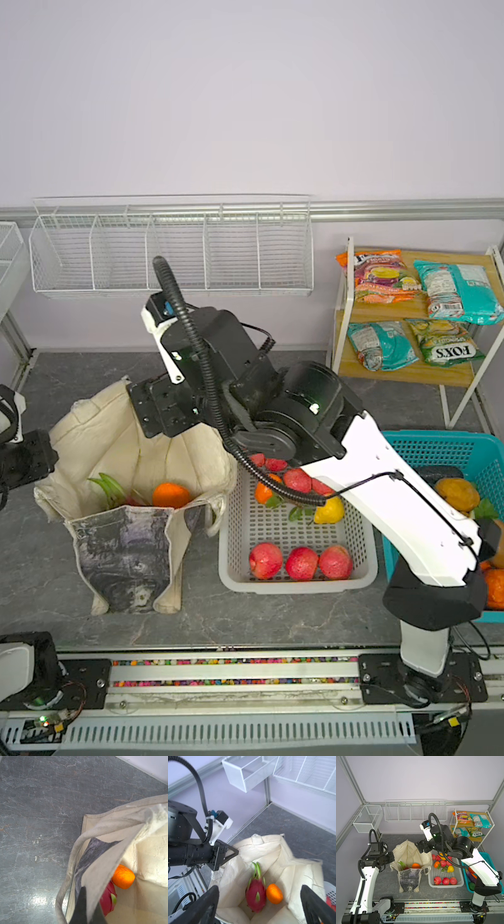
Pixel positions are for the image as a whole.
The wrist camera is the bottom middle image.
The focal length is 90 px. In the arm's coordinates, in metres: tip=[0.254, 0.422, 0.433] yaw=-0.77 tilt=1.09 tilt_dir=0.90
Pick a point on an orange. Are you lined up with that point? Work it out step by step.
Orange: pixel (274, 895)
Where the gripper would land, going straight down: (274, 903)
Gap right in the picture ≈ 0.004 m
Gap up in the picture ≈ 0.026 m
Picture right, in the arm's axes = (cos(yaw), sin(yaw)) = (cos(-0.77), sin(-0.77)) = (0.718, -0.696)
Picture up, in the arm's axes = (-sin(yaw), cos(yaw)) = (0.696, 0.718)
Move = gap right × picture right + gap up × picture up = 0.004 × (0.718, -0.696) + 0.026 × (0.696, 0.718) = (0.021, 0.016) m
Target = tip + move = (0.254, 0.422) + (0.021, 0.016) = (0.275, 0.438) m
Distance to move = √(0.021² + 0.016²) = 0.026 m
Lined up (within 0.02 m)? 0.026 ≥ 0.02, so no
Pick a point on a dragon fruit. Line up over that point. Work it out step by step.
Dragon fruit: pixel (256, 895)
Where the gripper would land, going straight down: (274, 903)
Gap right in the picture ≈ -0.068 m
Gap up in the picture ≈ 0.026 m
Picture right, in the arm's axes = (cos(yaw), sin(yaw)) = (cos(-0.77), sin(-0.77)) = (0.718, -0.696)
Picture up, in the arm's axes = (-sin(yaw), cos(yaw)) = (0.696, 0.718)
Move = gap right × picture right + gap up × picture up = -0.068 × (0.718, -0.696) + 0.026 × (0.696, 0.718) = (-0.031, 0.066) m
Target = tip + move = (0.254, 0.422) + (-0.031, 0.066) = (0.223, 0.488) m
Distance to move = √((-0.031)² + 0.066²) = 0.073 m
Lined up already (within 0.02 m)? 0.073 ≥ 0.02, so no
